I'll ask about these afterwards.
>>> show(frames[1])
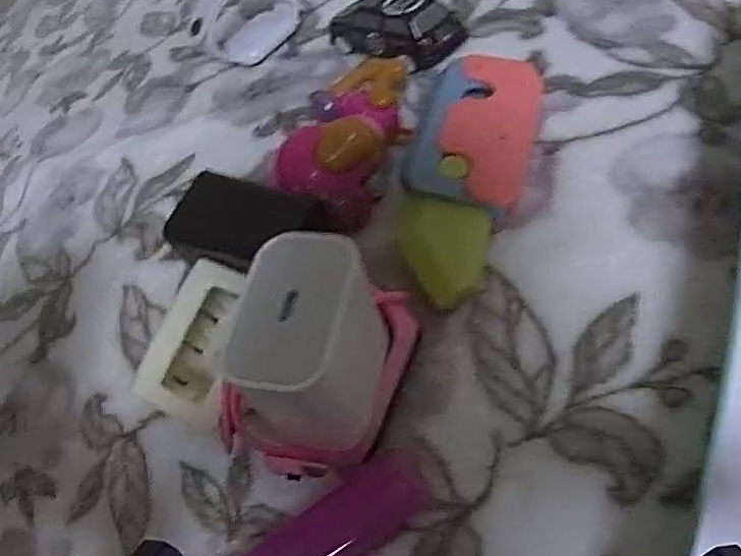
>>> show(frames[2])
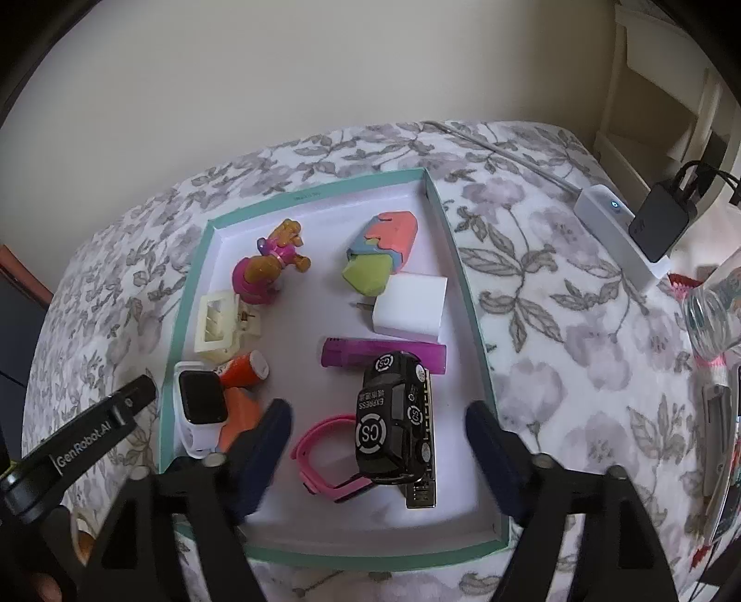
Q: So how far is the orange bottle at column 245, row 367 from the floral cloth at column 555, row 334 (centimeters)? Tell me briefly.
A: Around 21.7cm.
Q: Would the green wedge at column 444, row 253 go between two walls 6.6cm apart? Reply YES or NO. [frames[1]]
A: YES
